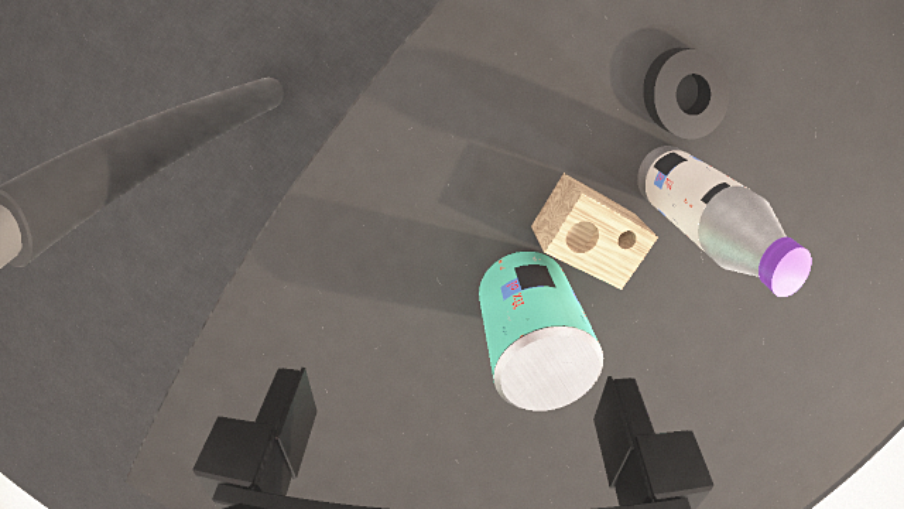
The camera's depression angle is 63 deg.
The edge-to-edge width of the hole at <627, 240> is 15 mm.
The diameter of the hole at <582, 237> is 25 mm.
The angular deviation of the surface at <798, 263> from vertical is 90 deg.
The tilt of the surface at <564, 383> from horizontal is 0 deg.
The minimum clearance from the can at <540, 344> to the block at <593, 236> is 15 mm.
